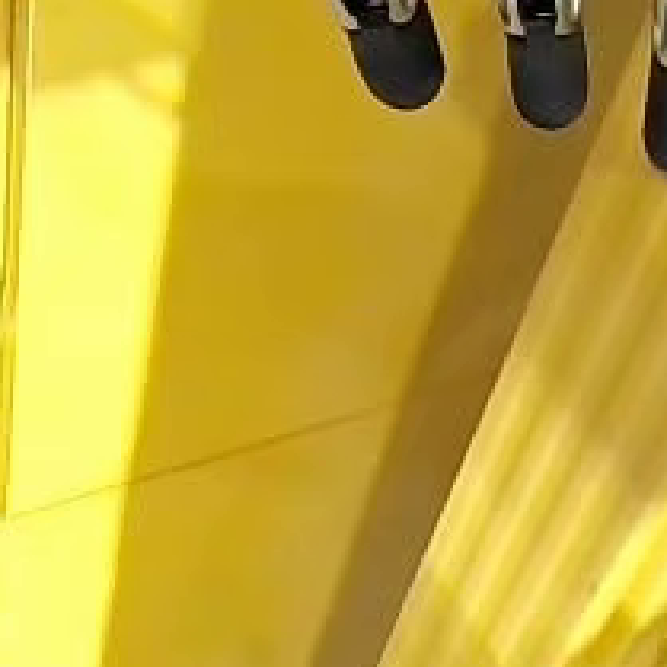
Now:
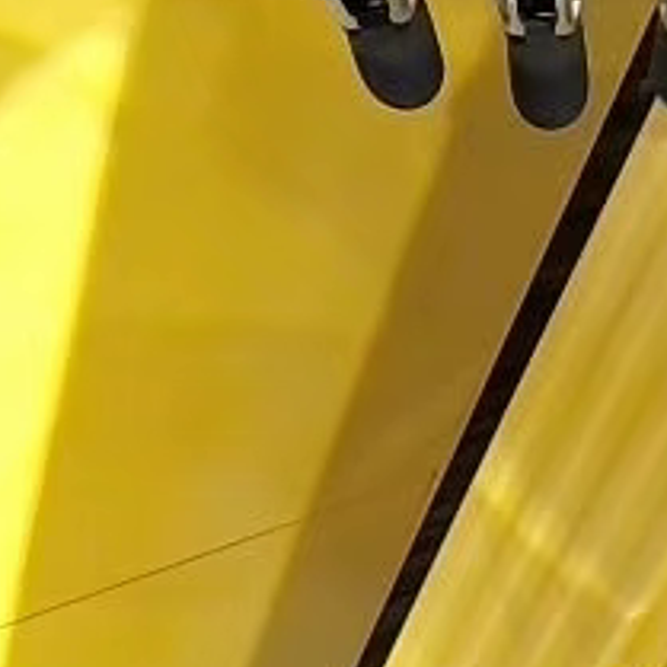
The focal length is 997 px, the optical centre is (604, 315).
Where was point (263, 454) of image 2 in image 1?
[361, 332]
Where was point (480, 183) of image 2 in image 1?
hidden
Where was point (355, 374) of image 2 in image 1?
[451, 255]
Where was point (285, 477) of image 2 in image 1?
[384, 357]
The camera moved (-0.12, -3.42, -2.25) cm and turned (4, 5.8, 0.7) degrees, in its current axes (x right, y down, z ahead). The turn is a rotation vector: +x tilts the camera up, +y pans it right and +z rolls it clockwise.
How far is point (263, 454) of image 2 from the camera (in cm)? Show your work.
Match in image 1: (361, 332)
Lens distortion: small
With the camera's turn undone = (361, 332) rotated by (-4, -5.8, -0.7) degrees = (250, 407)
Disparity in y = 407 - 454 = -47 px
Pixels from centre = 407 - 315 = 92 px
Depth = (focal length * move down - pixels from centre * move ahead) / disparity = (997 * (-3.42) - 92 * (-2.25)) / (-47) = (-3409.74 - (-207)) / (-47) = -3202.74 / (-47) = 68.1 cm
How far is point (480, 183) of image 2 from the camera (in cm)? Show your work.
Match in image 1: hidden, so can't triangulate
Depth by eye ~ 68.3 cm
